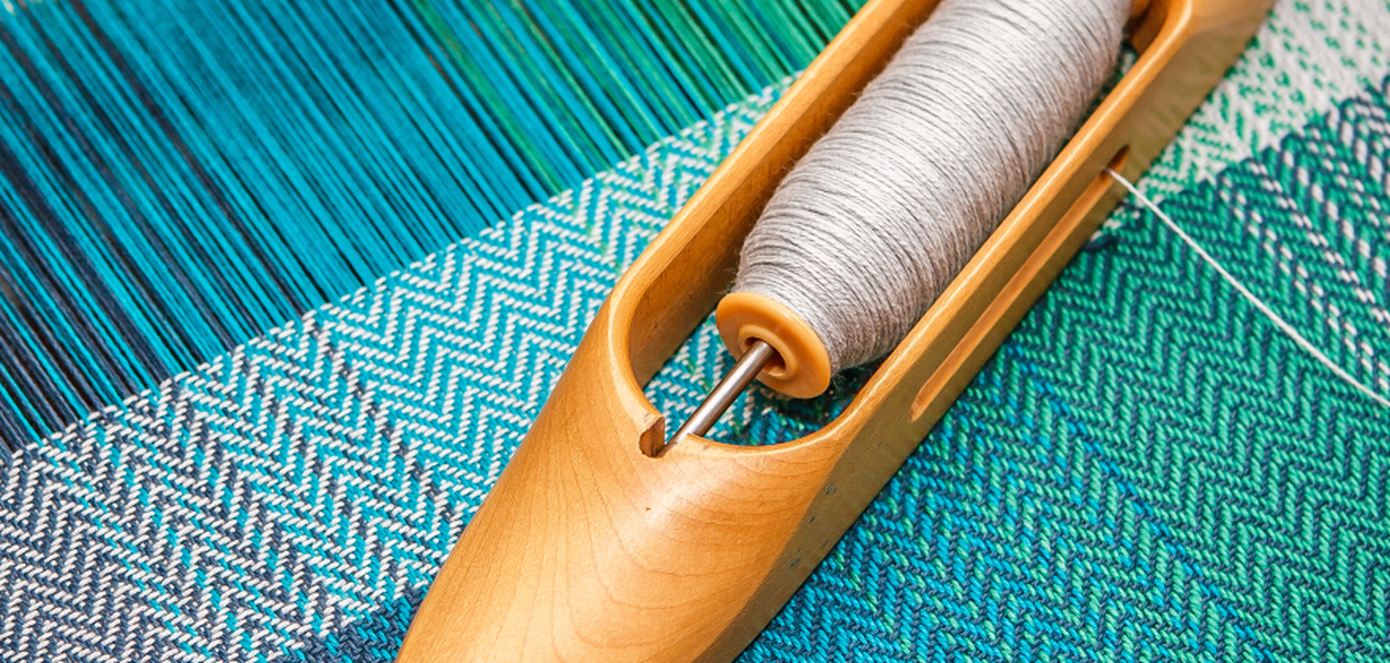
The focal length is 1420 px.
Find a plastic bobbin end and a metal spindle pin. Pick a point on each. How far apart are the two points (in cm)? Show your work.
Plastic bobbin end: at (782, 337), depth ≈ 22.7 cm
Metal spindle pin: at (727, 390), depth ≈ 22.5 cm
Gap across the image ≈ 1.2 cm
Depth gap = 22.7 − 22.5 = 0.2 cm
Straight-line distance = √(gap across the image² + depth gap²) = √(1.2² + 0.2²) = 1.2 cm
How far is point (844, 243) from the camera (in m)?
0.23
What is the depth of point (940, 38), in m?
0.25
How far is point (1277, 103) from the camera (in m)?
0.28
